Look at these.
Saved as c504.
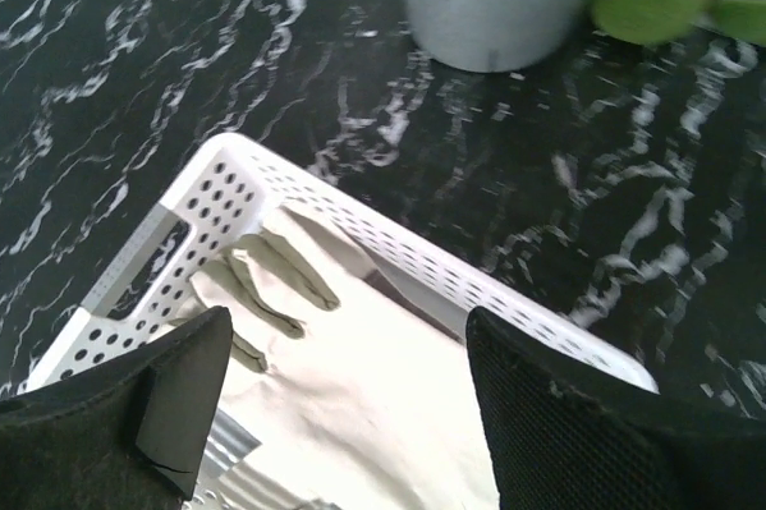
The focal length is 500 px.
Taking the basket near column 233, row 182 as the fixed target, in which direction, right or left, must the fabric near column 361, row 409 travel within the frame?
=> Left
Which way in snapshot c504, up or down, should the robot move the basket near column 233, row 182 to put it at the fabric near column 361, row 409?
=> Down
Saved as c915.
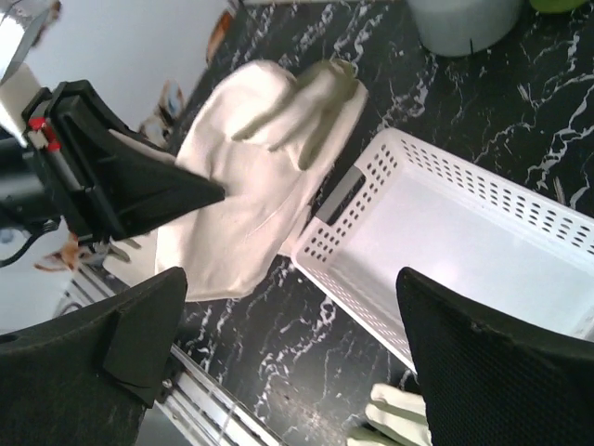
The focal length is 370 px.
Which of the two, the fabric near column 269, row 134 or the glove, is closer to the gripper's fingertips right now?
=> The fabric
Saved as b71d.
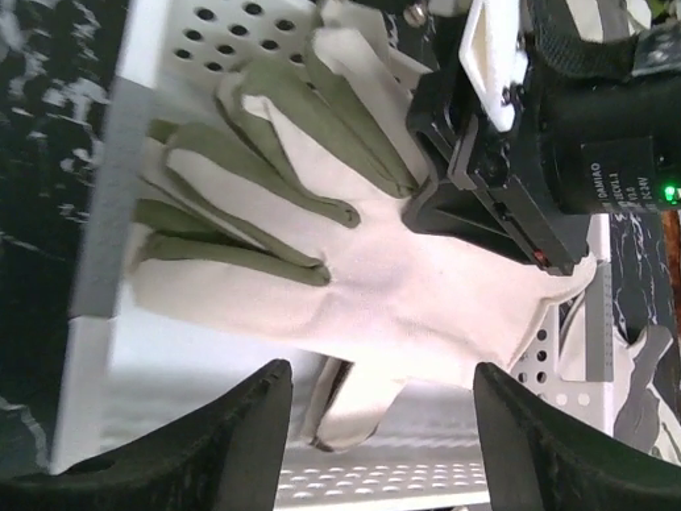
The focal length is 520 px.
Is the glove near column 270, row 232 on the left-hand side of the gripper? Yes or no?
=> Yes
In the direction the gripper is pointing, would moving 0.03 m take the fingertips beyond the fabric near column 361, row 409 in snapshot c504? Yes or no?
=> No
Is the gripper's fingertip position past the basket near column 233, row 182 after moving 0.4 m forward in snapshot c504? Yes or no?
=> Yes
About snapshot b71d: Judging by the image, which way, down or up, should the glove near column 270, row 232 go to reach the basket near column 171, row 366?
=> Down
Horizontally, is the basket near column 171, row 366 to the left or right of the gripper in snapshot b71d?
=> Left
